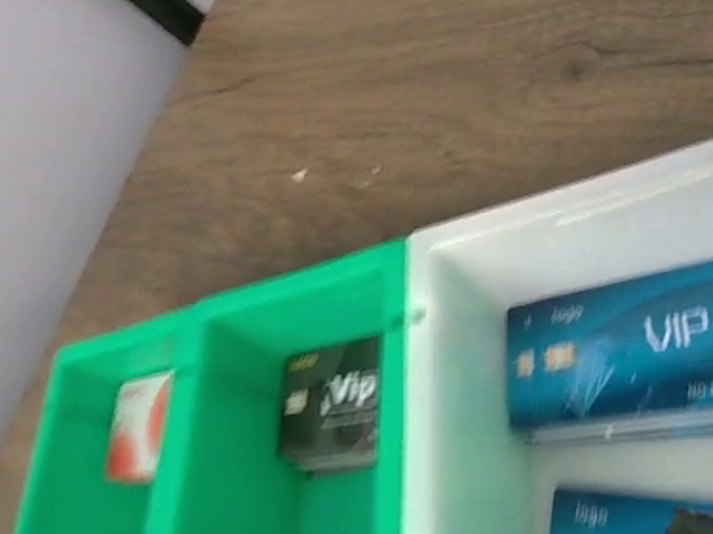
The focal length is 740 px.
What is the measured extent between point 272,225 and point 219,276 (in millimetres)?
51

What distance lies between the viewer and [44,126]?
2.066 ft

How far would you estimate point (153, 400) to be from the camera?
1.342ft

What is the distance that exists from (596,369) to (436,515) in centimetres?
8.8

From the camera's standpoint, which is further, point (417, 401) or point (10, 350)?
point (10, 350)

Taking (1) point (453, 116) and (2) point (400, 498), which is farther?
(1) point (453, 116)

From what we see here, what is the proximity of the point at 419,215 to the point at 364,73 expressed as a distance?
0.424 feet

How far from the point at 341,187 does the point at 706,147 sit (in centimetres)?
24.6

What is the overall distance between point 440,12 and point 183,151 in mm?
232

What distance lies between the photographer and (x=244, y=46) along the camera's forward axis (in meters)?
0.591

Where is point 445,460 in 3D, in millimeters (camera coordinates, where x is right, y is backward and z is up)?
(30, -252, -66)

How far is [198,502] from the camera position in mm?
315

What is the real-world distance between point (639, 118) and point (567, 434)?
15.0 centimetres

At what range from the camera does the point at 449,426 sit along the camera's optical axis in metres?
0.260

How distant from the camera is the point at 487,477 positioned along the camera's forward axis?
10.66 inches

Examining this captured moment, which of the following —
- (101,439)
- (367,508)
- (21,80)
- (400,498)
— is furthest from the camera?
(21,80)

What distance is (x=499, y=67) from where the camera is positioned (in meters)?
0.411

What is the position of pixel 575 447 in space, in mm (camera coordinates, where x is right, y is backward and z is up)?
(85, -295, -71)

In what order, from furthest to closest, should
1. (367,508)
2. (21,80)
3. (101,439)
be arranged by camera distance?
(21,80) > (101,439) > (367,508)

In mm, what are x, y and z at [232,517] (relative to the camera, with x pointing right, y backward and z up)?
(-56, -329, -113)

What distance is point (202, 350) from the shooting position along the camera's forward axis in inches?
13.35

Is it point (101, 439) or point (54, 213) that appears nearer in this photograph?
point (101, 439)

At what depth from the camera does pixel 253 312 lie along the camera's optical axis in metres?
0.337
